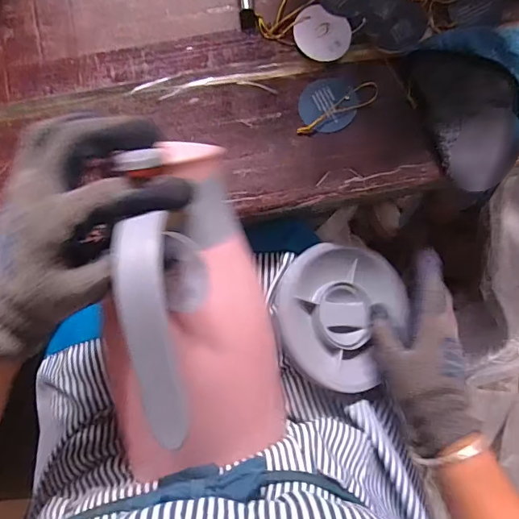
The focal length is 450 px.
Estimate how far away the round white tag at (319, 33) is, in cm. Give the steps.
Edge pixels: (292, 33), (352, 33)
Actual span ≈ 5.3 cm
Span in the image = 352 - 292 = 60 px
Depth = focal length · actual span / span in the image = 450 · 5.3 / 60 = 39.8 cm
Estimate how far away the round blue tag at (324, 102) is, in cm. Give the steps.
Edge pixels: (298, 102), (358, 102)
Actual span ≈ 5.4 cm
Span in the image = 358 - 298 = 60 px
Depth = focal length · actual span / span in the image = 450 · 5.4 / 60 = 40.5 cm
